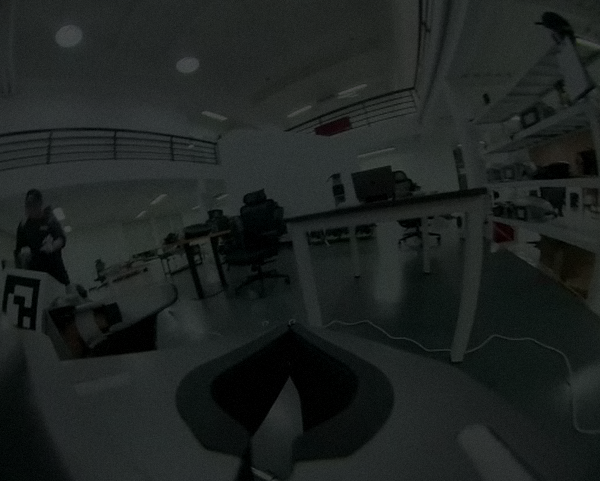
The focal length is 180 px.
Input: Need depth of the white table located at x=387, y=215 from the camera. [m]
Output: 0.59 meters
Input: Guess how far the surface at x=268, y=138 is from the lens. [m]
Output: 3.94 meters
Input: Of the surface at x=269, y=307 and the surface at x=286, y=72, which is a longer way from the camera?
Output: the surface at x=286, y=72
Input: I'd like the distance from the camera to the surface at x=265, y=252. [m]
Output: 1.75 meters
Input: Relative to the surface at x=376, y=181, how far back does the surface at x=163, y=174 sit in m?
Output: 2.32 meters
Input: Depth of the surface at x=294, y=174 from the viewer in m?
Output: 3.88 meters
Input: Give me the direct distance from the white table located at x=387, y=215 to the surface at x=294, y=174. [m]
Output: 3.59 meters
